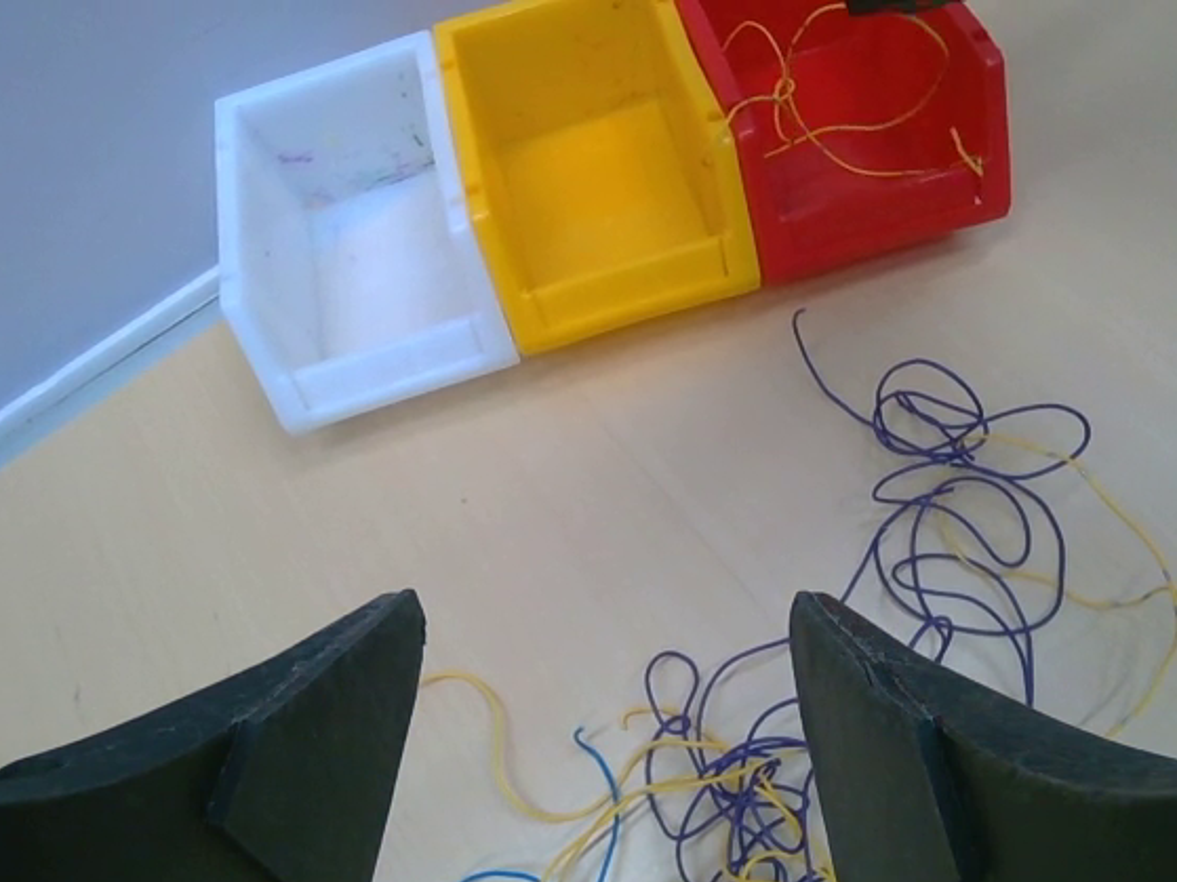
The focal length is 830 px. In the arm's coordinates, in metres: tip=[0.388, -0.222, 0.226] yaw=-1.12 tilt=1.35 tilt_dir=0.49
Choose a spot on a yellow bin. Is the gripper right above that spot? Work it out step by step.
Yellow bin: pixel (590, 127)
Spot straight below the gripper: (712, 776)
Offset right in the picture ≈ -0.052 m
Offset up in the picture ≈ 0.365 m
Picture right, in the arm's axes = (cos(yaw), sin(yaw)) = (cos(-1.12), sin(-1.12)) = (0.436, -0.900)
Picture up, in the arm's axes = (-sin(yaw), cos(yaw)) = (0.900, 0.436)
Move = offset right × picture right + offset up × picture up = -0.052 × (0.436, -0.900) + 0.365 × (0.900, 0.436) = (0.306, 0.206) m
Target = tip + move = (0.388, -0.222) + (0.306, 0.206) = (0.694, -0.016) m
Length of the move = √(0.306² + 0.206²) = 0.369 m
Lined up (within 0.02 m)? 0.369 ≥ 0.02, so no
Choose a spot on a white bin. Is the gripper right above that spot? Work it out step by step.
White bin: pixel (361, 306)
Spot straight below the gripper: (712, 776)
Offset right in the picture ≈ -0.184 m
Offset up in the picture ≈ 0.259 m
Picture right, in the arm's axes = (cos(yaw), sin(yaw)) = (cos(-1.12), sin(-1.12)) = (0.436, -0.900)
Picture up, in the arm's axes = (-sin(yaw), cos(yaw)) = (0.900, 0.436)
Move = offset right × picture right + offset up × picture up = -0.184 × (0.436, -0.900) + 0.259 × (0.900, 0.436) = (0.153, 0.279) m
Target = tip + move = (0.388, -0.222) + (0.153, 0.279) = (0.541, 0.057) m
Length of the move = √(0.153² + 0.279²) = 0.318 m
Lined up (within 0.02 m)? 0.318 ≥ 0.02, so no
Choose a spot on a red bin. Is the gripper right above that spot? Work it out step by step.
Red bin: pixel (889, 158)
Spot straight below the gripper: (712, 776)
Offset right in the picture ≈ 0.111 m
Offset up in the picture ≈ 0.309 m
Picture right, in the arm's axes = (cos(yaw), sin(yaw)) = (cos(-1.12), sin(-1.12)) = (0.436, -0.900)
Picture up, in the arm's axes = (-sin(yaw), cos(yaw)) = (0.900, 0.436)
Move = offset right × picture right + offset up × picture up = 0.111 × (0.436, -0.900) + 0.309 × (0.900, 0.436) = (0.326, 0.035) m
Target = tip + move = (0.388, -0.222) + (0.326, 0.035) = (0.714, -0.187) m
Length of the move = √(0.326² + 0.035²) = 0.328 m
Lined up (within 0.02 m)? 0.328 ≥ 0.02, so no
